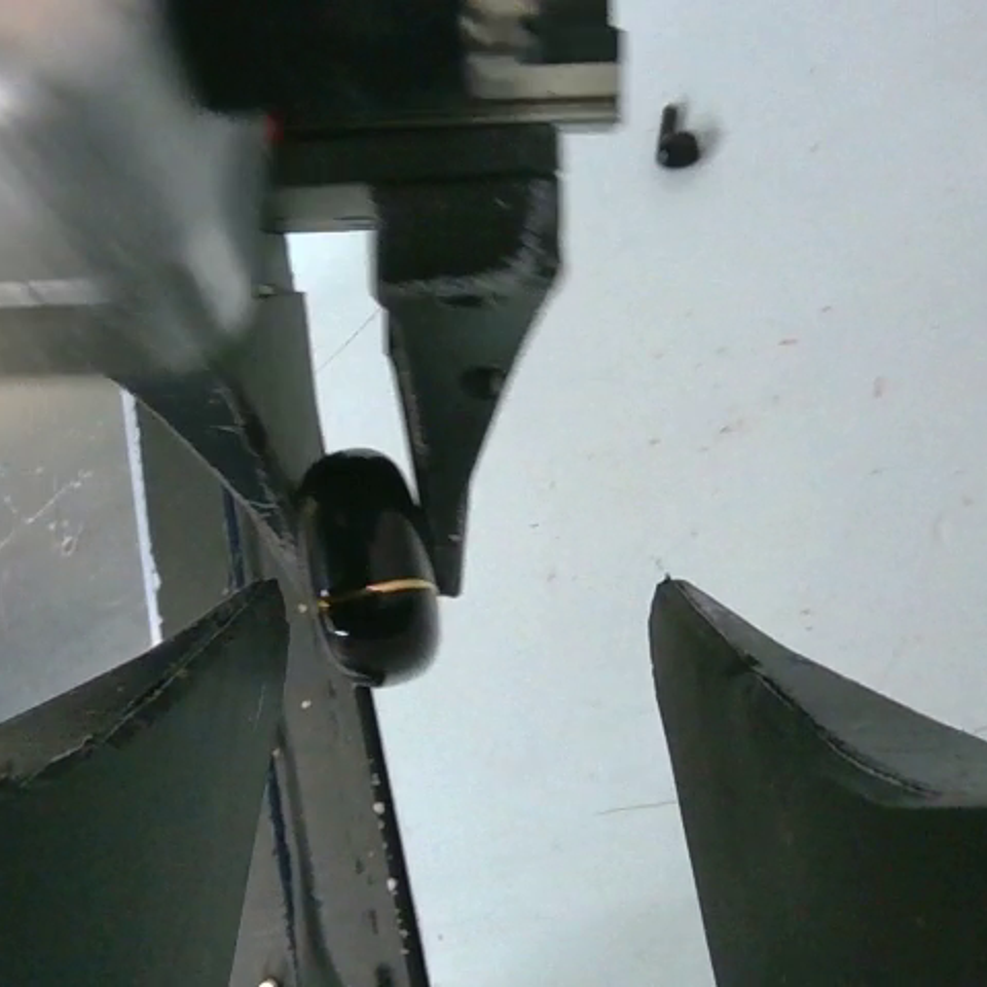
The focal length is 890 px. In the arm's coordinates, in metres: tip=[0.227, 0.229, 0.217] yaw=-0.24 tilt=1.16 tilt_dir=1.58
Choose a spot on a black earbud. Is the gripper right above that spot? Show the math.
Black earbud: at (371, 570)
Where the gripper would land: (738, 645)
Gap right in the picture ≈ -0.016 m
Gap up in the picture ≈ 0.004 m
Picture right, in the arm's axes = (cos(yaw), sin(yaw)) = (cos(-0.24), sin(-0.24)) = (0.971, -0.238)
Picture up, in the arm's axes = (-sin(yaw), cos(yaw)) = (0.238, 0.971)
Move = gap right × picture right + gap up × picture up = -0.016 × (0.971, -0.238) + 0.004 × (0.238, 0.971) = (-0.015, 0.008) m
Goal = tip + move = (0.227, 0.229) + (-0.015, 0.008) = (0.212, 0.237) m
Length of the move = √((-0.015)² + 0.008²) = 0.017 m
Lined up (within 0.02 m)? 0.017 < 0.02, so yes
